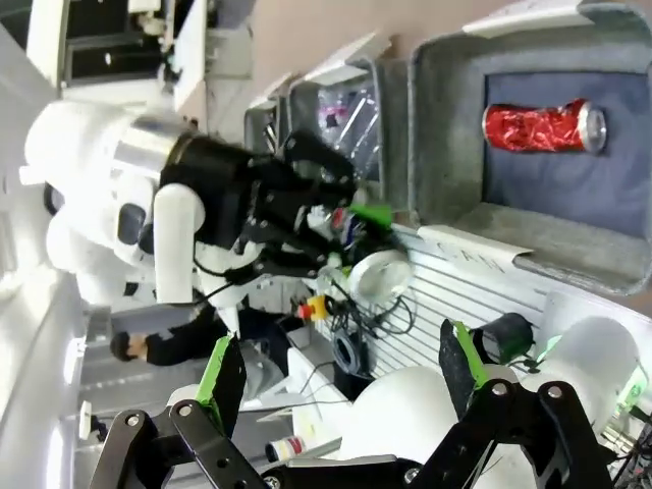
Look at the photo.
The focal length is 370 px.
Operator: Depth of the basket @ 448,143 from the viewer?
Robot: 42.9 cm
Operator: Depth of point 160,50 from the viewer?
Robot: 354.7 cm
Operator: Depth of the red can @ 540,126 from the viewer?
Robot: 32.2 cm
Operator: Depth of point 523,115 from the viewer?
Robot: 33.7 cm
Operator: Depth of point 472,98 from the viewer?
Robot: 40.4 cm
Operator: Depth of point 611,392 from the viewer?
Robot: 30.7 cm
